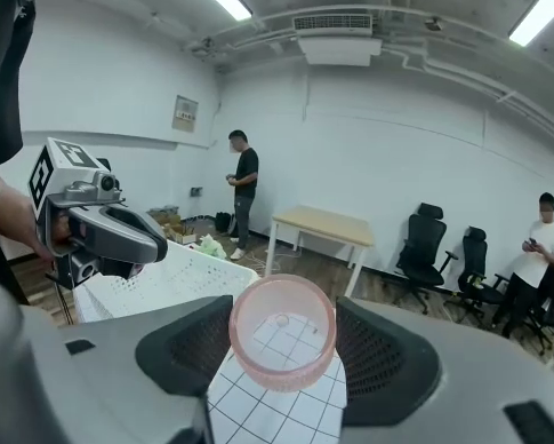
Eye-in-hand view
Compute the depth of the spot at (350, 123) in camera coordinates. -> Its depth is about 2.091 m.
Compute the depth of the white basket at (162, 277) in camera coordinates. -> Its depth is about 0.489 m.
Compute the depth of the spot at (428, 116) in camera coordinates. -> Its depth is about 1.604 m.
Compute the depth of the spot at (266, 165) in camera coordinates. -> Its depth is about 2.743 m.
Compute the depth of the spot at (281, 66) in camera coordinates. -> Its depth is about 2.285 m.
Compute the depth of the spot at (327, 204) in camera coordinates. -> Its depth is about 2.461 m.
